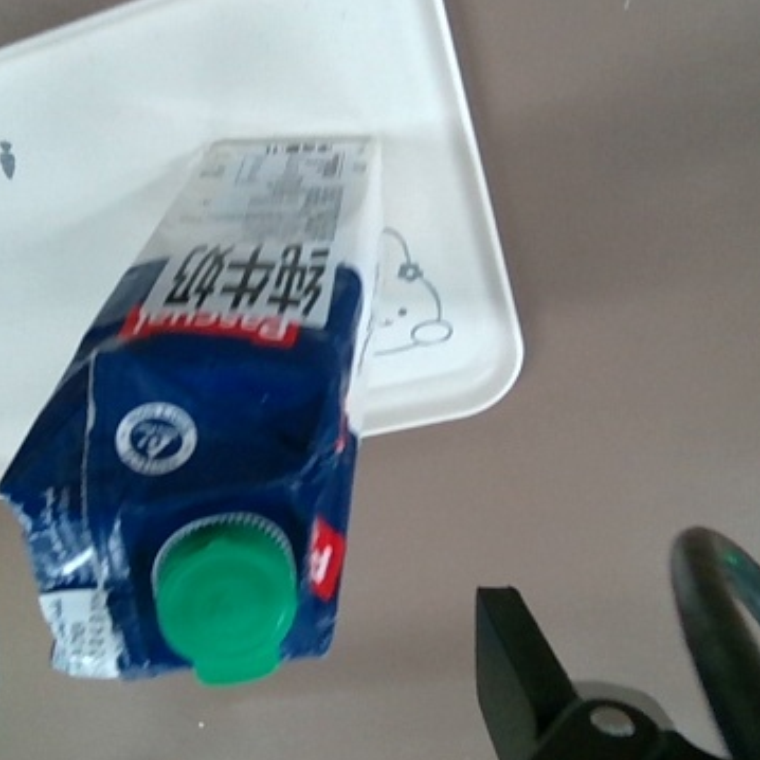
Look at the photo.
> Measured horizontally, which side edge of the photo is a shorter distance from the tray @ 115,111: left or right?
left
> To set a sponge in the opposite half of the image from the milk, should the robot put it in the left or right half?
right
